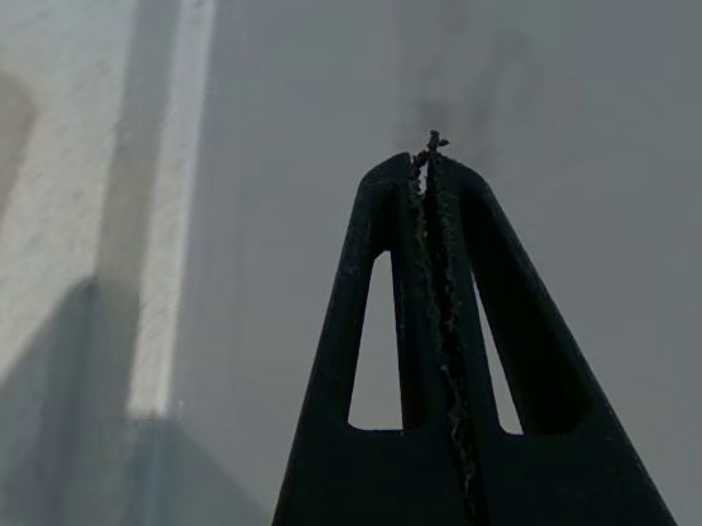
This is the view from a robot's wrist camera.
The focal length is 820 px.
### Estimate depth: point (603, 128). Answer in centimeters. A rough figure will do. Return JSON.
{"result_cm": 26}

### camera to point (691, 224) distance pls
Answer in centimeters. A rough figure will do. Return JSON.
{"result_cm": 24}

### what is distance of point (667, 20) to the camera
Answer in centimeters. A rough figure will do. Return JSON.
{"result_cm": 26}

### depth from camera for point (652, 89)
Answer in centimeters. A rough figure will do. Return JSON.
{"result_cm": 26}

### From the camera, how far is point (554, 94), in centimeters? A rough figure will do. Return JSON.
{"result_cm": 28}

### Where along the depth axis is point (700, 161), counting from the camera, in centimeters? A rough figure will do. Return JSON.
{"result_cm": 24}

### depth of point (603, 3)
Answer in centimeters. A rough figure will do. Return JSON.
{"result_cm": 27}

